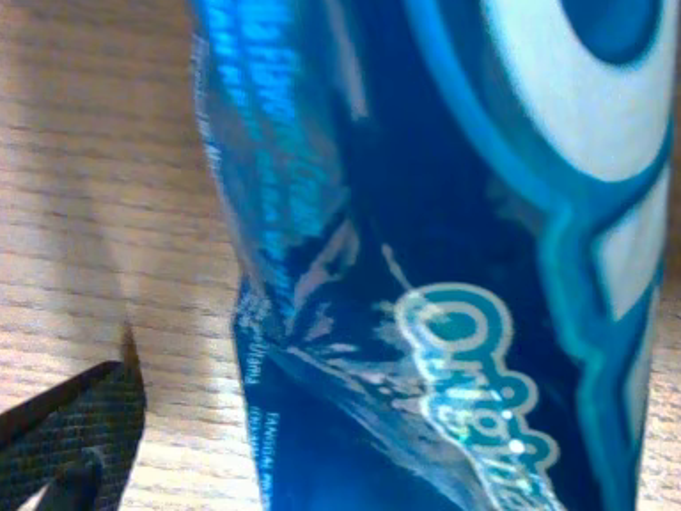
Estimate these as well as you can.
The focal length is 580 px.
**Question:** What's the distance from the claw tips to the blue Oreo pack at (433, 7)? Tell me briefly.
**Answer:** Looks like 7.4 centimetres.

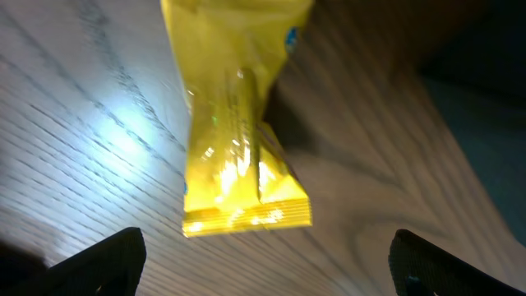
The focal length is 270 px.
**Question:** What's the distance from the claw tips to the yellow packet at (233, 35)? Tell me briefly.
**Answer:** Looks like 7.8 centimetres.

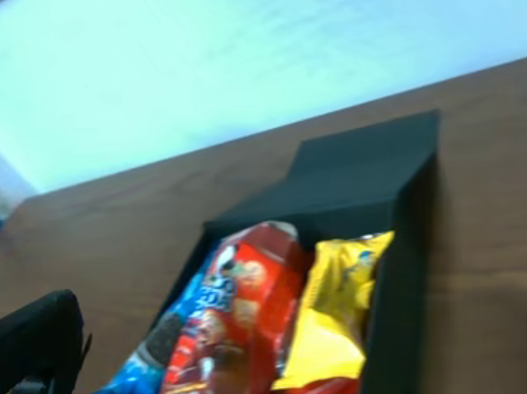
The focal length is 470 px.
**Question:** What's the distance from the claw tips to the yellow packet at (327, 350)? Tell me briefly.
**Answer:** Looks like 19.4 centimetres.

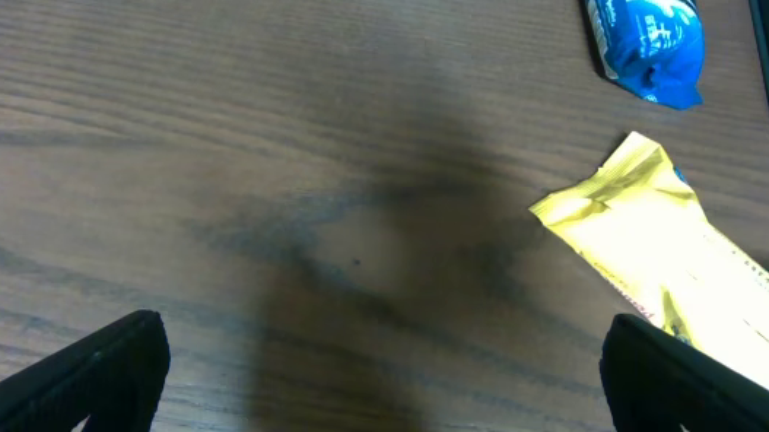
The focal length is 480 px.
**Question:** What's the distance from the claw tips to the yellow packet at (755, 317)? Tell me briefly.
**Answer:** Looks like 15.3 centimetres.

